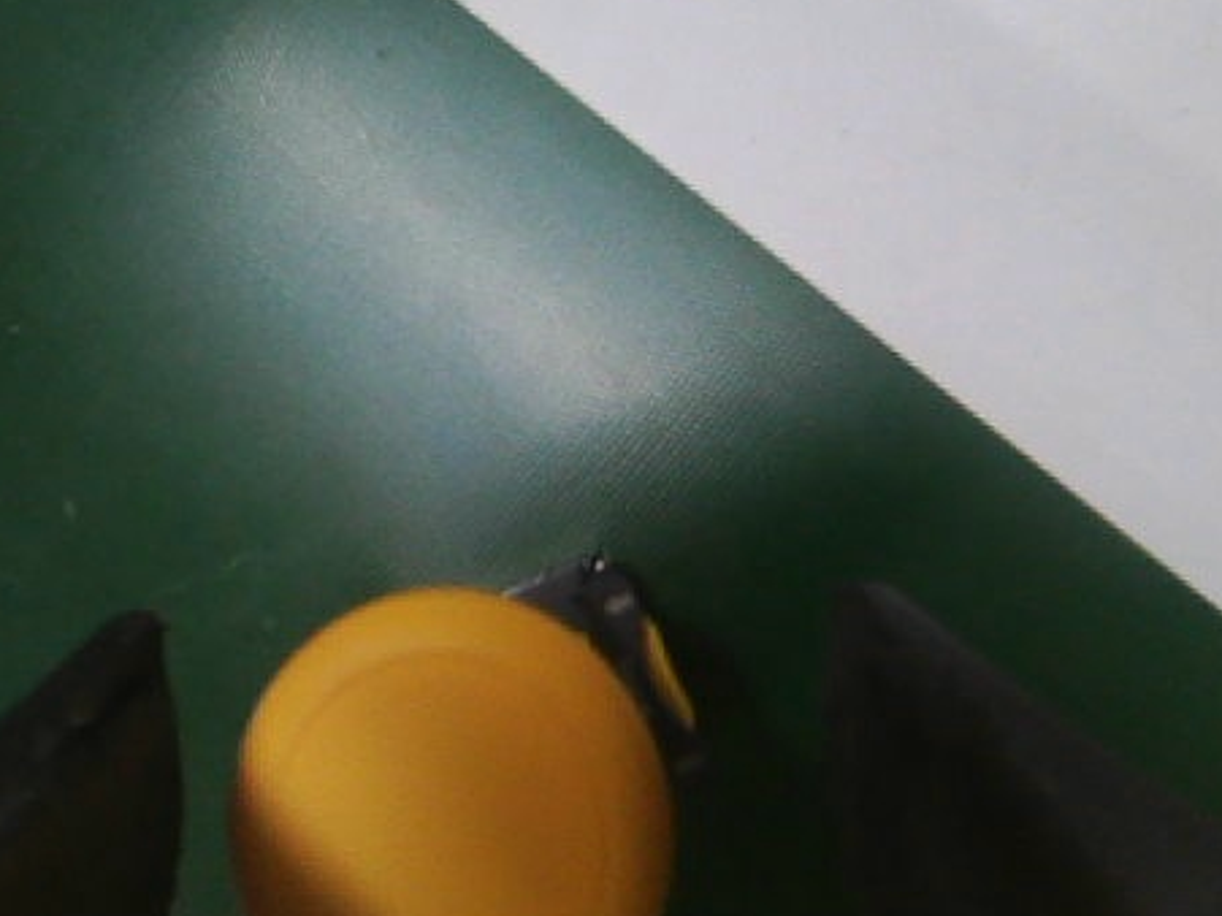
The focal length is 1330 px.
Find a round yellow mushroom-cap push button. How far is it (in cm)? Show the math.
Position in the image: (451, 817)
Edge pixels: (234, 804), (670, 804)
Span in pixels = 670 - 234 = 436 px
True span ≈ 3.5 cm
Distance from the camera = focal length · true span / span in pixels = 1330 · 3.5 / 436 = 10.7 cm
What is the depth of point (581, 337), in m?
0.192
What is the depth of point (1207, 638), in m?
0.174
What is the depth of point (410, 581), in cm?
19.1
